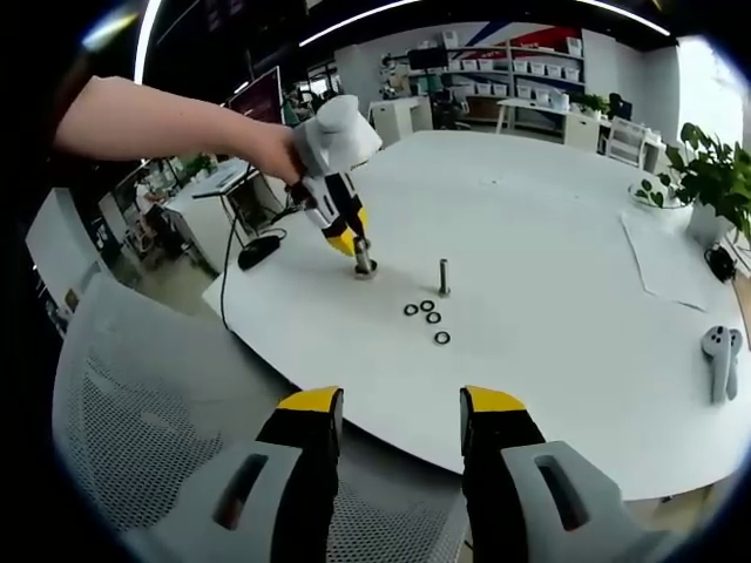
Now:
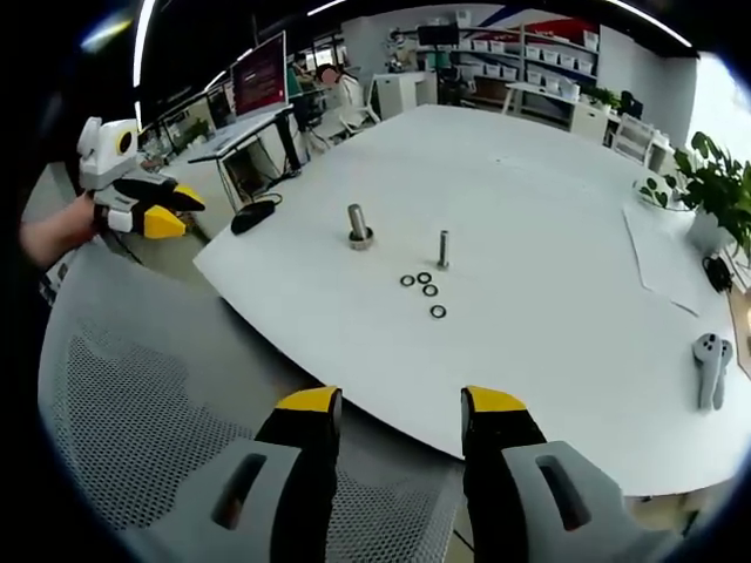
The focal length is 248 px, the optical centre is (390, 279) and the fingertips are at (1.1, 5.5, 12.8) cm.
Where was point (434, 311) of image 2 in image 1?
[438, 337]
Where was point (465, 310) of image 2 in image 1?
[468, 332]
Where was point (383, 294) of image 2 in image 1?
[387, 324]
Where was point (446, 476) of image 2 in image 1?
[455, 497]
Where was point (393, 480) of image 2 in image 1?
[400, 499]
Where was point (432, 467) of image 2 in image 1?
[440, 488]
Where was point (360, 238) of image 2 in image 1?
[365, 271]
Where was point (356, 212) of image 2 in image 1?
[360, 246]
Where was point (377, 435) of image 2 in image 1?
[383, 457]
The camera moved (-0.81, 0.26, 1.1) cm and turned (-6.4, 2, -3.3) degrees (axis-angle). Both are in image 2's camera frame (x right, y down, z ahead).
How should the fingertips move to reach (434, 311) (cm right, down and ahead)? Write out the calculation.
Same point in image 1: (438, 337)
Lens distortion: small
Without the rotation = (438, 337) rotated by (6.4, -2, 3.3) degrees = (426, 311)
Shift in x = 426 - 434 = -8 px, too small to triangulate
Depth by eye ≈ 28.6 cm
Right of the camera ≈ 5.2 cm
Down from the camera ≈ 3.8 cm
Offset = (right, down, depth) - fingertips = (5.2, 3.8, 28.6) - (1.1, 5.5, 12.8) = (4.1, -1.7, 15.8) cm
Is that point where the fingertips would close? no
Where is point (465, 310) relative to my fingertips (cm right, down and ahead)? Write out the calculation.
Same point in image 1: (468, 332)
Lens distortion: too large to triangulate
Depth by eye ≈ 28.1 cm
Right of the camera ≈ 8.8 cm
Down from the camera ≈ 3.6 cm
Offset = (right, down, depth) - fingertips = (8.8, 3.6, 28.1) - (1.1, 5.5, 12.8) = (7.7, -1.9, 15.3) cm
Is that point where the fingertips would close? no
